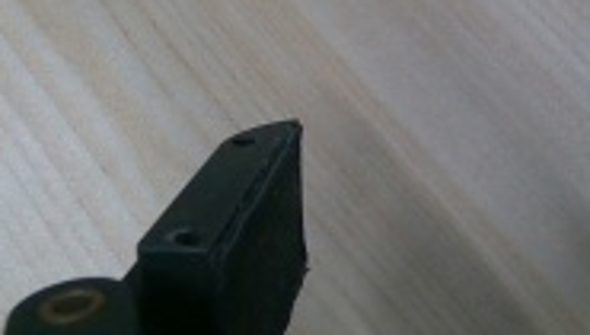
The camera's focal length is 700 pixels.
(1) Would you say the surface at column 11, row 43 lies more than 8 cm from where the camera is? (Y/N)
Solution: Y.
(2) How far is the surface at column 435, row 62 to the surface at column 1, row 87? Reply in plain English.
Solution: Close to 8.3 cm.
(3) Depth reading at the surface at column 183, row 71? Reply in plain English.
Solution: Maybe 13.7 cm.
(4) Looking at this photo, what's the depth of the surface at column 1, row 87? Reply in plain English.
Solution: Close to 14.3 cm.
(5) How far apart, point to point, are the surface at column 71, row 87 and the surface at column 218, row 78? Reply in plain English.
Solution: It's about 2.8 cm.
(6) Distance of the surface at column 218, row 78 from the lens? Reply in plain English.
Solution: About 13.6 cm.
